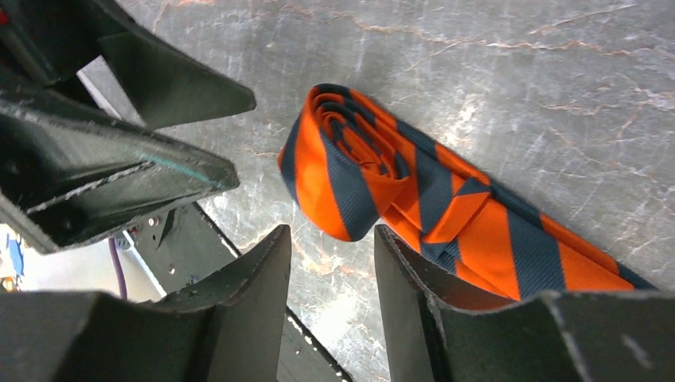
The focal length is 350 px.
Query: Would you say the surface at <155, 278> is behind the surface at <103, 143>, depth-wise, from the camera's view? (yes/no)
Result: Yes
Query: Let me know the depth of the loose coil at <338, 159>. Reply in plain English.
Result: Somewhere near 158 millimeters.
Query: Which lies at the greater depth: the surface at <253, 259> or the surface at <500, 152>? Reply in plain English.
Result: That would be the surface at <500, 152>.
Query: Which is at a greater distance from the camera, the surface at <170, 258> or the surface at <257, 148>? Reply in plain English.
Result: I'd go with the surface at <170, 258>.
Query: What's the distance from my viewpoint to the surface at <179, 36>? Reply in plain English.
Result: Close to 316 millimeters.
